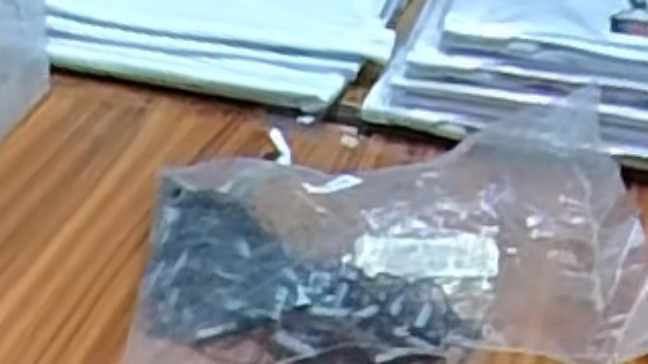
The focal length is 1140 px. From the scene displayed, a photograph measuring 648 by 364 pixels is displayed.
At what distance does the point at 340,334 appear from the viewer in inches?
23.01

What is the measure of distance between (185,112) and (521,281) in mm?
305

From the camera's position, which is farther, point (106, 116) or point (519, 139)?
point (106, 116)

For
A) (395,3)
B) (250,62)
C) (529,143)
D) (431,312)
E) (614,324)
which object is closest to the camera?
(614,324)

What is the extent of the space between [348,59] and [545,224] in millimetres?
270

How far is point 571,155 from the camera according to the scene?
695 mm

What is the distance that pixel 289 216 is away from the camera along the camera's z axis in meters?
0.675

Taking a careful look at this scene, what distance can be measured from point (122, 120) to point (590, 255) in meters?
0.363

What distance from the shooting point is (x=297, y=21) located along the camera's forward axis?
84.3 centimetres

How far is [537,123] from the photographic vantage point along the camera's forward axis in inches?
28.46

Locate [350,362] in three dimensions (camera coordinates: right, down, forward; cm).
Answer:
(1.4, 9.4, 58.8)

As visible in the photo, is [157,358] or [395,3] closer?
[157,358]

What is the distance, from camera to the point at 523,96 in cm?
73.8

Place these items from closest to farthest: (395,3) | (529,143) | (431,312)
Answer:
1. (431,312)
2. (529,143)
3. (395,3)

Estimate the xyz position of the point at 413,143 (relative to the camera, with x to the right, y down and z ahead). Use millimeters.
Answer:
(61, -26, 773)

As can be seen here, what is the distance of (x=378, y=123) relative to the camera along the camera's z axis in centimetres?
78.4

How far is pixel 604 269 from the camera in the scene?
0.580 m

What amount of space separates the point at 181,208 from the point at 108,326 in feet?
0.260

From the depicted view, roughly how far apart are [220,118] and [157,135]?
0.045m

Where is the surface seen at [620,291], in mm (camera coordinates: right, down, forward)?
(150, 55, 574)

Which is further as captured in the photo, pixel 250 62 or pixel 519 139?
pixel 250 62

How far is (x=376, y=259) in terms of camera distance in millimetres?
643

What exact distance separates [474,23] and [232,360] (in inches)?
11.33
